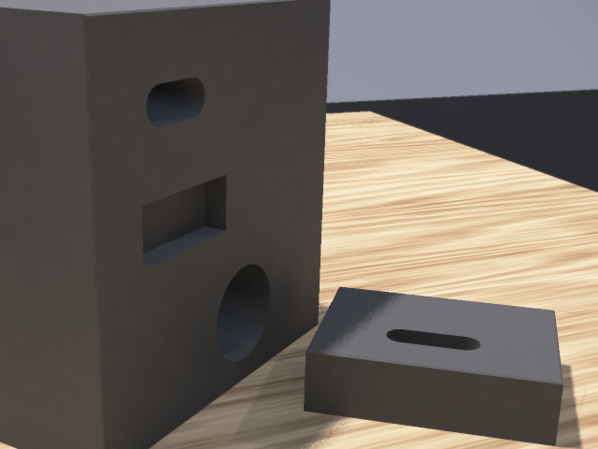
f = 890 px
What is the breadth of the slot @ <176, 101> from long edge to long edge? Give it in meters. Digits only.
0.01

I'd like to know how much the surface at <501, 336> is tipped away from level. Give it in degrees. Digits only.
0

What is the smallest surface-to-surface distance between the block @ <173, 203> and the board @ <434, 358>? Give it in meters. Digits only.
0.01

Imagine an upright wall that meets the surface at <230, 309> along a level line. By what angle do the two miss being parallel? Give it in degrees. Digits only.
27

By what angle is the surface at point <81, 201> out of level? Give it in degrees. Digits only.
90

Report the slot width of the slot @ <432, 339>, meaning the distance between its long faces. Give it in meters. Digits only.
0.01

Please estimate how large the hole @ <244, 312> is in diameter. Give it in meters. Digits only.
0.03

